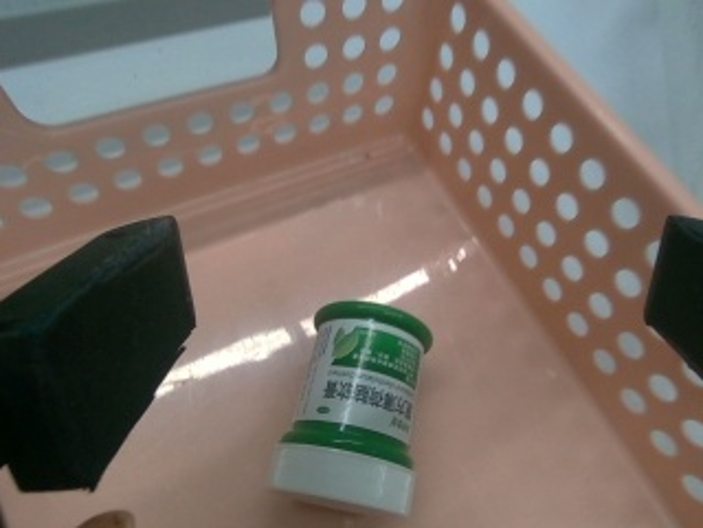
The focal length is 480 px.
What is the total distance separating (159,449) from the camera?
15.8 cm

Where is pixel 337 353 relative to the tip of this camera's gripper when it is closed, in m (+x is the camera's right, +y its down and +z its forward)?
(-0.019, 0.030, 0.032)

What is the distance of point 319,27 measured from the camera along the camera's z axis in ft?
0.532

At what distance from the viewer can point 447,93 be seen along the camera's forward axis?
18.4cm

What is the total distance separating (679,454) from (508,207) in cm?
9.7

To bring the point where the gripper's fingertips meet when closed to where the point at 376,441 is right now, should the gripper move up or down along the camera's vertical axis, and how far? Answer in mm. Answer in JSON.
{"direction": "down", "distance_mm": 51}

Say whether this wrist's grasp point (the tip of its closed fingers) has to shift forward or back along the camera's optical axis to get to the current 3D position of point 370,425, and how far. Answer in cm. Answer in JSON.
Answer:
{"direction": "forward", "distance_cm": 2.0}

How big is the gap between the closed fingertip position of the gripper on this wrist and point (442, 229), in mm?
97

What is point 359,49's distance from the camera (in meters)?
0.175

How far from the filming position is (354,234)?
19.8 centimetres

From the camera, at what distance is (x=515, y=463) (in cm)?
15.8

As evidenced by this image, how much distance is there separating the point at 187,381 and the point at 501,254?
12.5 centimetres

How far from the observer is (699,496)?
0.135 metres

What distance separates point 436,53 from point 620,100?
126 mm

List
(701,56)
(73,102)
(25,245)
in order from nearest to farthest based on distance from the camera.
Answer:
1. (25,245)
2. (73,102)
3. (701,56)

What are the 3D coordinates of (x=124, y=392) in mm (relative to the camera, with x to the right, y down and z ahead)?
(-32, 18, 71)

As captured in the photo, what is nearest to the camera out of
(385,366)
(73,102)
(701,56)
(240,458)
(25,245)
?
(385,366)

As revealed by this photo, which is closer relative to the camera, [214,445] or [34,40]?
[34,40]

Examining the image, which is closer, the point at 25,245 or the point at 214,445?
the point at 214,445

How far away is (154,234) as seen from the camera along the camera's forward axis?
7.6 centimetres

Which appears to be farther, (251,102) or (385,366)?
(251,102)

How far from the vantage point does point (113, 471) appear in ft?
0.508

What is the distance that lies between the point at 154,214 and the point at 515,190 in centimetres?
13.8

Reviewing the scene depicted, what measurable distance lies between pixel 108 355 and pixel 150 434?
107 millimetres

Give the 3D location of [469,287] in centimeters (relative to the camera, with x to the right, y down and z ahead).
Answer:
(4.8, 0.9, 18.8)

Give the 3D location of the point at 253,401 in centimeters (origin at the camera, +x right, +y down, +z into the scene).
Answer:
(-3.3, 4.7, 16.6)

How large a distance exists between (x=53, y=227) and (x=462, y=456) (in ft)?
0.540
